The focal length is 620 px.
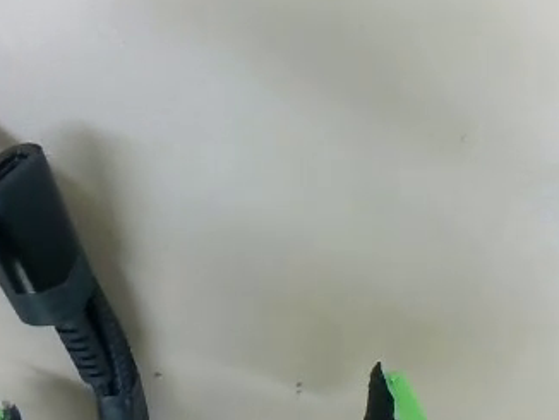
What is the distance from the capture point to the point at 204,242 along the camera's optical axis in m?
0.139

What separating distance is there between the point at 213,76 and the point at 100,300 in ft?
0.172

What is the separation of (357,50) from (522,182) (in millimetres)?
53

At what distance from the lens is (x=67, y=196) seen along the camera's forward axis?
0.428 feet

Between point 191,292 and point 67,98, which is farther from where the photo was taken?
point 191,292

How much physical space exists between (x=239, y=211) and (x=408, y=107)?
0.044 metres

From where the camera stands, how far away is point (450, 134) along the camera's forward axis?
13.8 centimetres

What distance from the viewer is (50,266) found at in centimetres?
10.5

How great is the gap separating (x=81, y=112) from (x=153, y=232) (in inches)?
1.23

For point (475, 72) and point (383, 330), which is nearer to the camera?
point (475, 72)

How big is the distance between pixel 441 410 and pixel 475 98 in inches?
3.50

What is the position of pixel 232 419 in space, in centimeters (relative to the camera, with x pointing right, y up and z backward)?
(-1.2, -5.6, -16.0)

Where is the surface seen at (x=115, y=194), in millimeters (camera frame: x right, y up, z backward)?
(-35, 4, -132)

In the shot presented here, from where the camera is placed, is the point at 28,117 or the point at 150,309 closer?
the point at 28,117

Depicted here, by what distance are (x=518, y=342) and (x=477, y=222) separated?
0.138 feet

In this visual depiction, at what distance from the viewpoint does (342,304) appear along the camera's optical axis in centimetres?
15.0

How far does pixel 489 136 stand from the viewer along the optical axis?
13.9 cm

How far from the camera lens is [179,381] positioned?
153 mm

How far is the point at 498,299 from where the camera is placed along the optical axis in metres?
0.157

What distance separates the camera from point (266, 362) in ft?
0.505

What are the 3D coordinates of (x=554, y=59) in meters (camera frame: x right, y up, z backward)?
(0.065, 0.036, -0.134)
